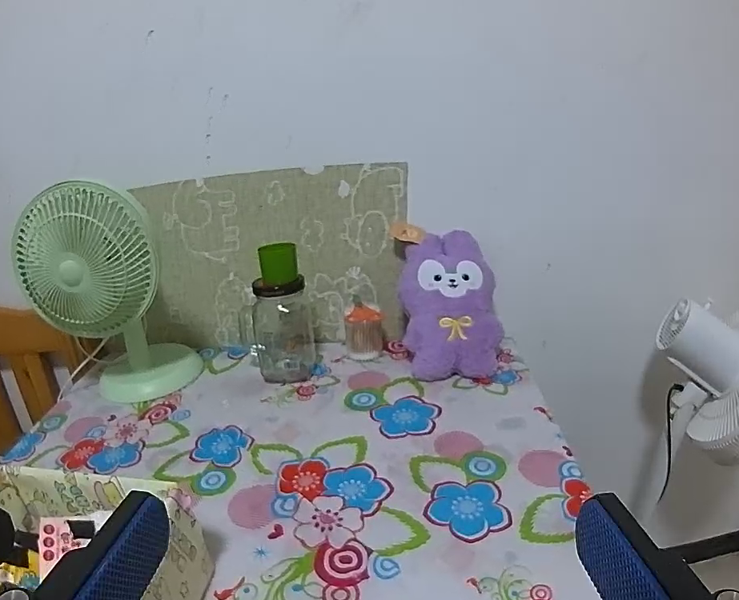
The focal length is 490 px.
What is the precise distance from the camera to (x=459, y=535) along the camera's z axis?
15.34 inches

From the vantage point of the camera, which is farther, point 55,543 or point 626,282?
point 626,282

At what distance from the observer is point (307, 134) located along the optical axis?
0.718m

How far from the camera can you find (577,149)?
711 millimetres

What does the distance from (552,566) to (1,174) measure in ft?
3.395

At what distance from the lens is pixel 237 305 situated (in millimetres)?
805

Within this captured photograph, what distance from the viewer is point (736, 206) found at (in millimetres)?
719

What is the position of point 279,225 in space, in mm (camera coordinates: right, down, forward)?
(-140, -119, 763)

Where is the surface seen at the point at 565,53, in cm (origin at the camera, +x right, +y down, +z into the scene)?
(30.2, -39.5, 66.2)

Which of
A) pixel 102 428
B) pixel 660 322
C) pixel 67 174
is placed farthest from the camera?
pixel 660 322

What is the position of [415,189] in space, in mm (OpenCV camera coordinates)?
(70, -170, 742)

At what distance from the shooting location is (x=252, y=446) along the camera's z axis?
1.763 feet

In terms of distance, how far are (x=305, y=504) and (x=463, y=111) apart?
583 millimetres

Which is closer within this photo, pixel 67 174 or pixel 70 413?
pixel 70 413

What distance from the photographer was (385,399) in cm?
62.6

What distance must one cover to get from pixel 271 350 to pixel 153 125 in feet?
1.368

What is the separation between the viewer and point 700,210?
0.729 m

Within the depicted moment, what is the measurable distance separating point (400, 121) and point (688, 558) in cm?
131.8

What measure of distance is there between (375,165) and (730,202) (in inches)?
25.56

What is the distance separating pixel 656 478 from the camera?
2.476 ft

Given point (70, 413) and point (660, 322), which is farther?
point (660, 322)

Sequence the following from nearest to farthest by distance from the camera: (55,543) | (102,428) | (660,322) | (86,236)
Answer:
1. (55,543)
2. (86,236)
3. (102,428)
4. (660,322)

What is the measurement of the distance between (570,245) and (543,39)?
33.8cm
